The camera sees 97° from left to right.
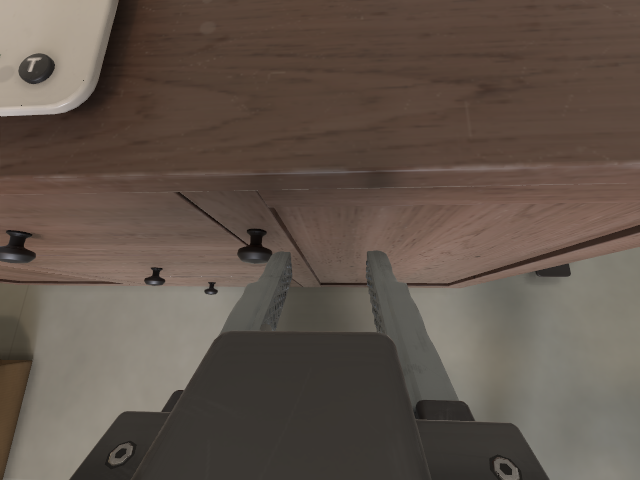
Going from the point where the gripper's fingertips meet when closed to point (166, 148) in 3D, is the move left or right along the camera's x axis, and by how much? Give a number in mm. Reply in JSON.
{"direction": "left", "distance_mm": 88}

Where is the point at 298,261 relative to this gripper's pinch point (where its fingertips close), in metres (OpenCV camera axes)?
(-0.039, 0.020, 0.280)

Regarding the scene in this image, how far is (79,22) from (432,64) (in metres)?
0.196

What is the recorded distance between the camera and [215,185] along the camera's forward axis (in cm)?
15.9

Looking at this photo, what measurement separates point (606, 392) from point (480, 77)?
3.556 feet

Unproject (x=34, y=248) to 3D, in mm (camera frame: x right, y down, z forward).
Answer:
(-382, 11, 382)

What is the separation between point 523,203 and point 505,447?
207mm

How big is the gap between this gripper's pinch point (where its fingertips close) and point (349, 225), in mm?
130

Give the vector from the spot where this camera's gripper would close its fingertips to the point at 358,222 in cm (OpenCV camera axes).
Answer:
(3.3, -3.2, 11.4)

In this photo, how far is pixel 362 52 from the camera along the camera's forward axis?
0.527ft

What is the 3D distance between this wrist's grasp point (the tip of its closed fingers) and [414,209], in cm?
11.6

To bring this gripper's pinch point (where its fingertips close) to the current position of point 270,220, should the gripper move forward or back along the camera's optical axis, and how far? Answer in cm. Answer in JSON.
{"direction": "forward", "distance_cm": 8.7}

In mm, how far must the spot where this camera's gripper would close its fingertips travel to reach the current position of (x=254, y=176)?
64

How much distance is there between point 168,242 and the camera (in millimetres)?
339

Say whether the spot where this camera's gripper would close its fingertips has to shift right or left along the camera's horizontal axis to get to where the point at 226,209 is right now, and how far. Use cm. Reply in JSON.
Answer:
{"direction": "left", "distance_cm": 8.0}

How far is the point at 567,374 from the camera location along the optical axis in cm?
81.0

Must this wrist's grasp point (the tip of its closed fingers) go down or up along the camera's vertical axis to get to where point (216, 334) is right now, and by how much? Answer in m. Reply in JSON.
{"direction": "down", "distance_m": 0.287}

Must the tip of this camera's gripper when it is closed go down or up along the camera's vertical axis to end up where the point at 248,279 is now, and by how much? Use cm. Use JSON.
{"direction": "down", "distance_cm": 8.1}

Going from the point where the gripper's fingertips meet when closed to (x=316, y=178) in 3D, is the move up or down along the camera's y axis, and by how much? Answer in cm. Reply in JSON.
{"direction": "up", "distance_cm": 4.6}

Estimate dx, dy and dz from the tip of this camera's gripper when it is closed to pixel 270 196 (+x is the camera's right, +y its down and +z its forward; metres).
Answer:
(-0.041, -0.045, 0.036)
